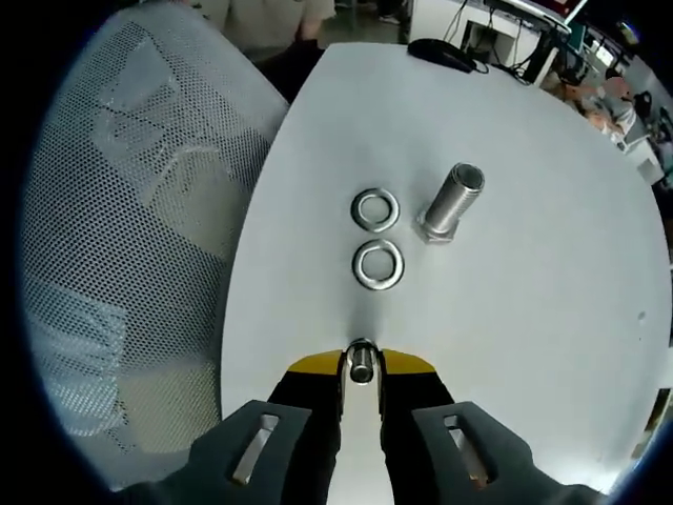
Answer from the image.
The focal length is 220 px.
(1) What's the camera depth reading for the stud at (452, 202)? In centimeters, please. A rough figure will do.
Solution: The stud at (452, 202) lies at roughly 11 cm from the camera.
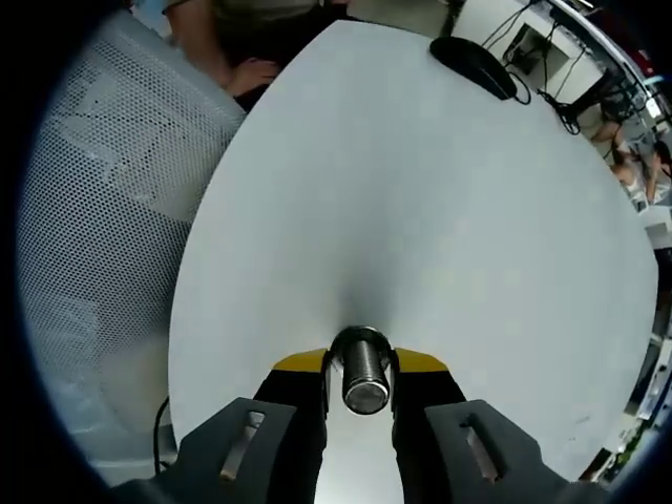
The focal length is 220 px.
(2) What's the camera depth reading for the white table at (420, 210)? In centimeters, please. A rough figure will do.
Solution: The white table at (420, 210) lies at roughly 15 cm from the camera.
